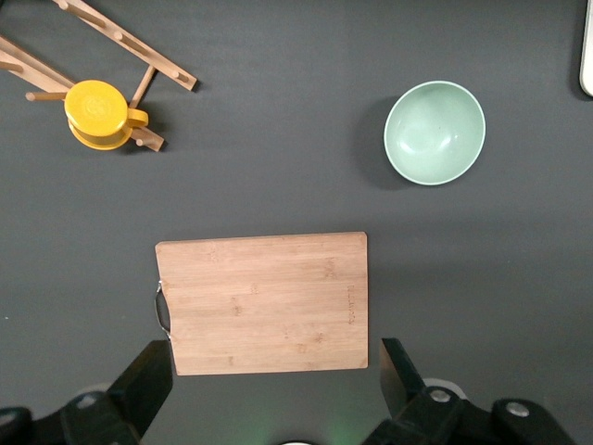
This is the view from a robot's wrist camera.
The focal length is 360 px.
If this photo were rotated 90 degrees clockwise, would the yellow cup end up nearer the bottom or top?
Top.
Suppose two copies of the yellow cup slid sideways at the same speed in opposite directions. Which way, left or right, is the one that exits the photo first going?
Left.
